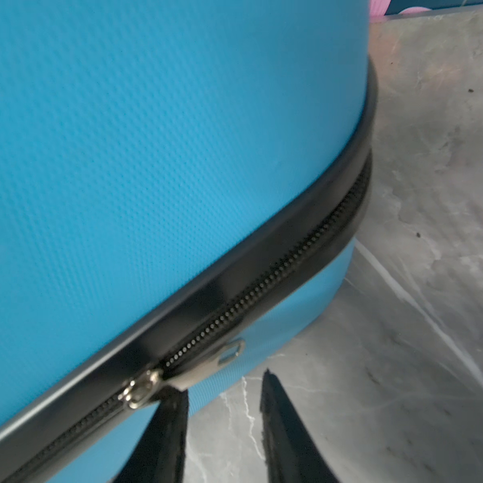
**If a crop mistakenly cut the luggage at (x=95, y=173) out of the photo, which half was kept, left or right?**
Right

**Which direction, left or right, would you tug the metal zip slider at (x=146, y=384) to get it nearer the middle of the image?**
Right

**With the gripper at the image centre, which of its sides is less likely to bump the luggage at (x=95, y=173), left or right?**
Right

